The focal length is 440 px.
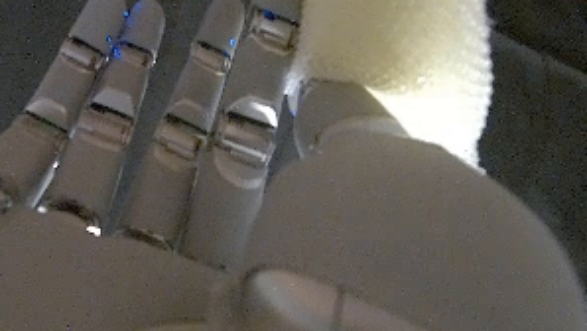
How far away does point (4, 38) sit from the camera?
0.554m

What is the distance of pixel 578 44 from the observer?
2.012ft

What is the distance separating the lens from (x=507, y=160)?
2.159ft

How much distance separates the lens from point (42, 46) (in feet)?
1.842

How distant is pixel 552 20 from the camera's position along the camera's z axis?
60.0cm

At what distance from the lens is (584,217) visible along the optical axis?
69.6 centimetres

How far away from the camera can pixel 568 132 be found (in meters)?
0.651

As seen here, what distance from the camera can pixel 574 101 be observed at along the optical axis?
63.8 cm

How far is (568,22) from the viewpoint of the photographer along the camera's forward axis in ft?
1.979
